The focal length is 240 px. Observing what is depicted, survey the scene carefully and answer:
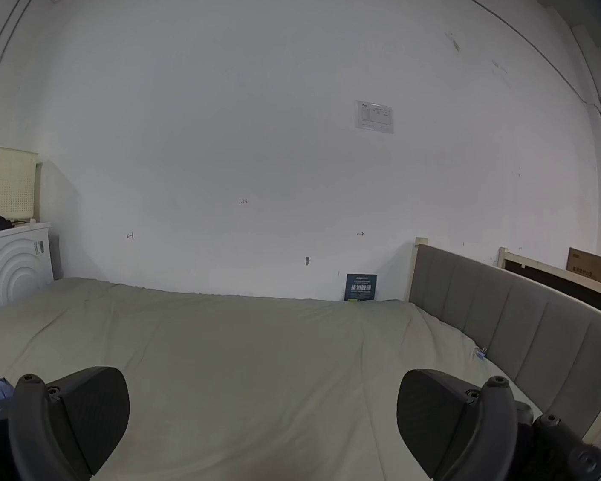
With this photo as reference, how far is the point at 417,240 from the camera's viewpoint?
49.24 inches

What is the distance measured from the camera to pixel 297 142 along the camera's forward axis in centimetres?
116.7

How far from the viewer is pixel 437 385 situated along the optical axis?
6.6 cm

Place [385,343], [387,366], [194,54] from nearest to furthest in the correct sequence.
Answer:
[387,366] → [385,343] → [194,54]

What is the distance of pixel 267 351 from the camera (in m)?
0.685

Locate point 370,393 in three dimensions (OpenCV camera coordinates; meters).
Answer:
(0.190, 0.378, 0.518)

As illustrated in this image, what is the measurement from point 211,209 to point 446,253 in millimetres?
1144

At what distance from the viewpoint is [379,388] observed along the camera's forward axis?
0.539 m

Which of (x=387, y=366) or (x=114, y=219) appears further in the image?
(x=114, y=219)

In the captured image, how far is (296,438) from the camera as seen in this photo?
0.374 meters

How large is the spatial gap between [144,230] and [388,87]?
1.593 m

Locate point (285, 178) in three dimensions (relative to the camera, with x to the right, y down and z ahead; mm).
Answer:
(-68, -309, 1182)

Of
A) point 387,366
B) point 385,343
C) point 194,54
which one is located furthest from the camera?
point 194,54

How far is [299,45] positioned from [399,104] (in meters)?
0.642

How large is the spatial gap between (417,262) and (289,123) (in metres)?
0.972

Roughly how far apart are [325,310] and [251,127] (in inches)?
37.58

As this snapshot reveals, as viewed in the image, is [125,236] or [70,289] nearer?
[70,289]

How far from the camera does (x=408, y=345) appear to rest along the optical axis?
2.453 ft

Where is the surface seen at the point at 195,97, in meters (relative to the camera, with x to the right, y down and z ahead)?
(-0.531, -0.782, 1.067)

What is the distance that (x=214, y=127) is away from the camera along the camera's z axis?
1.104 meters

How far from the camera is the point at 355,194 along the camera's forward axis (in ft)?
4.049

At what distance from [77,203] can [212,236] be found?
937 millimetres

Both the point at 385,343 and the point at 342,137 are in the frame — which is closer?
the point at 385,343
